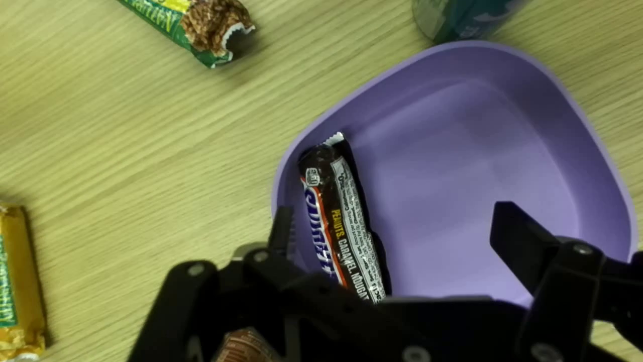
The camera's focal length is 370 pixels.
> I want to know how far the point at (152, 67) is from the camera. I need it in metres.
In this image, the depth of the point at (152, 67) is roughly 0.250 metres.
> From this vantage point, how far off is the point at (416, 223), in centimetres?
The distance between the lens and the point at (416, 223) is 24.3 centimetres.
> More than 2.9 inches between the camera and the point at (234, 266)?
Yes
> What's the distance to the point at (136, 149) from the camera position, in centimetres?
In this image, the depth of the point at (136, 149) is roughly 25.7 centimetres.
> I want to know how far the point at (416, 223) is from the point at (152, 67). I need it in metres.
A string stretched from the point at (416, 223) to the point at (152, 67) would measure 0.206 metres.
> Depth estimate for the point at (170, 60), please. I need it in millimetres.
From where the picture was taken, the point at (170, 60) is about 248 millimetres away.
